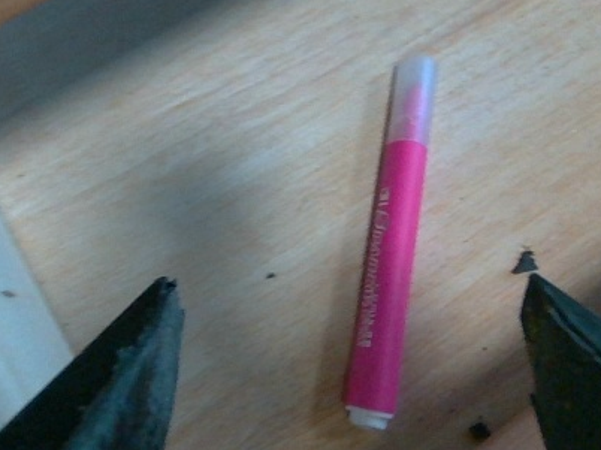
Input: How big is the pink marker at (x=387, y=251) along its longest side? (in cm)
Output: I'd say 13.6 centimeters.
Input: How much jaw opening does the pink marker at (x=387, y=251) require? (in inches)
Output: Best guess: 0.7 inches.
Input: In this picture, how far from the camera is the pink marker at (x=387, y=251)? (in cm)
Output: I'd say 20.5 centimeters.
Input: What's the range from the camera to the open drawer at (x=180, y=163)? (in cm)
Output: Approximately 22.5 centimeters.
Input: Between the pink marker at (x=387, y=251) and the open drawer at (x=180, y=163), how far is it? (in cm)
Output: They're about 8.3 centimeters apart.
